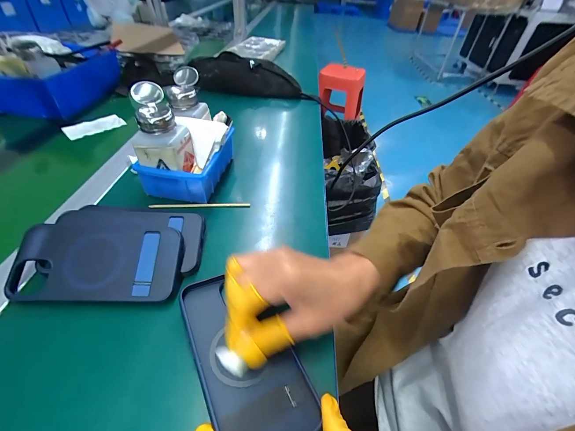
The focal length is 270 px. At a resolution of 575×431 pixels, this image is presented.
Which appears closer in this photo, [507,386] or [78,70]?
[507,386]

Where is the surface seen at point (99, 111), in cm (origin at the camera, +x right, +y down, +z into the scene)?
(-37.6, -20.8, 53.5)

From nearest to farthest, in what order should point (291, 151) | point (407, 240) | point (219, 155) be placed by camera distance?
point (407, 240) < point (219, 155) < point (291, 151)

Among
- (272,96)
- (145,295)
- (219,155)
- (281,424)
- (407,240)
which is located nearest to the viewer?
(281,424)

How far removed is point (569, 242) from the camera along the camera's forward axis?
0.159 m

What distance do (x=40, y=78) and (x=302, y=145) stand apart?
0.471 metres

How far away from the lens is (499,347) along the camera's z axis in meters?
0.176

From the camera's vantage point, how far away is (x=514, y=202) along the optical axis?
0.162 m

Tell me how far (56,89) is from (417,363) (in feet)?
2.326

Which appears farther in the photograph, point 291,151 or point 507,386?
point 291,151

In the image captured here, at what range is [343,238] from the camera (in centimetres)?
86.1

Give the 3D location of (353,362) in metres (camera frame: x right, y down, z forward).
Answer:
(0.073, 0.162, 0.294)

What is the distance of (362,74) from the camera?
1.729 meters

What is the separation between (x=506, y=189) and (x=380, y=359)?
0.693ft

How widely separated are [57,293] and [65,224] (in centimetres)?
7.0

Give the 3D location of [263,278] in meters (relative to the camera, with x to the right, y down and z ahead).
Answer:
(-0.019, 0.050, 0.213)

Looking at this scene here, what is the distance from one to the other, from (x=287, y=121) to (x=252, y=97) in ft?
0.416

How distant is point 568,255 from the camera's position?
0.157 m

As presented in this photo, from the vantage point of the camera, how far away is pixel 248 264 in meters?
0.237

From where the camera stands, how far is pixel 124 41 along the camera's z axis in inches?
33.21

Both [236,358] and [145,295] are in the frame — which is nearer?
[236,358]

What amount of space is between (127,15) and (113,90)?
71.8 cm

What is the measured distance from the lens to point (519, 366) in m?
0.164
